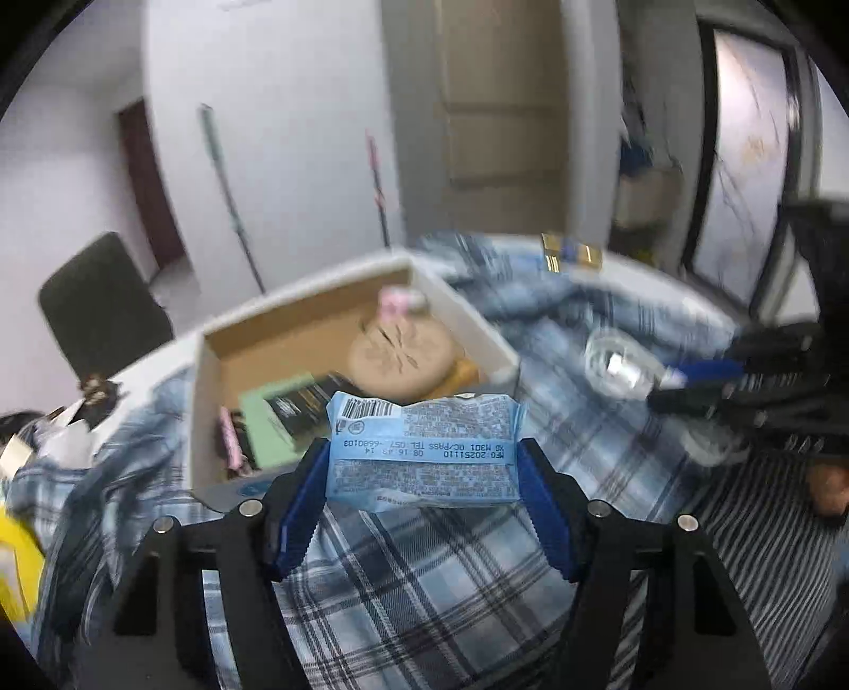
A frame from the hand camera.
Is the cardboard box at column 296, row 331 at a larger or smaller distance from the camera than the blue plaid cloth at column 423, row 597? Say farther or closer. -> Farther.
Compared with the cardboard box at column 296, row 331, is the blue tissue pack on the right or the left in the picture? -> Right.
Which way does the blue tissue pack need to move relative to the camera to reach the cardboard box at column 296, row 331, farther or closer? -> Farther.
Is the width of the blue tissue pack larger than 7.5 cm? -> No.
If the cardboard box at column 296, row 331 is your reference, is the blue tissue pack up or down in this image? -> Down.
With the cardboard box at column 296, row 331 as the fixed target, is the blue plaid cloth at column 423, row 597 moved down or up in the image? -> Up.
